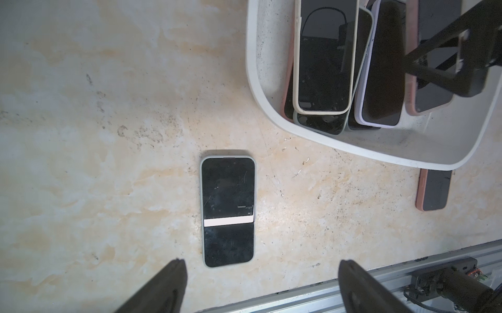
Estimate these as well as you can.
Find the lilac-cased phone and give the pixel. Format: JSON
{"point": [380, 67]}
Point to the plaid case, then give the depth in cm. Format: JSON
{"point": null, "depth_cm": null}
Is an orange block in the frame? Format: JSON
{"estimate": false}
